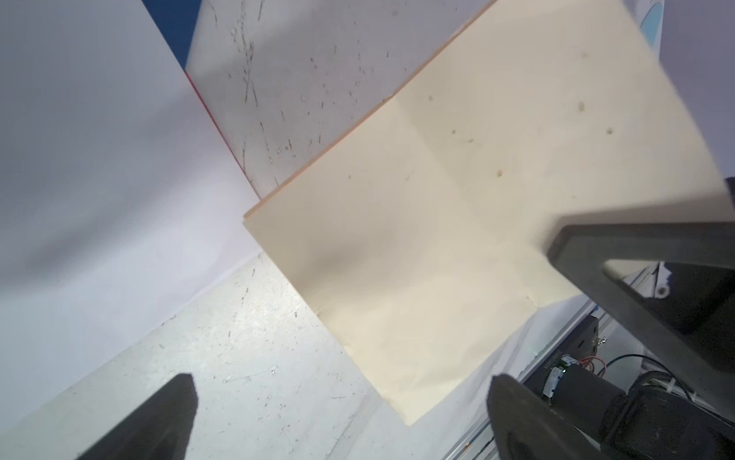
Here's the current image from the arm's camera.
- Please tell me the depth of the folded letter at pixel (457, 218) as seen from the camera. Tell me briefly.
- About 12.3 centimetres.
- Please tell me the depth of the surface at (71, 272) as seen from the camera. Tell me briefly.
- About 11.7 centimetres.
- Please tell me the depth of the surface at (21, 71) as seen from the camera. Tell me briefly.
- About 9.6 centimetres.
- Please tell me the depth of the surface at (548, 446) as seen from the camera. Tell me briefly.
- About 7.5 centimetres.
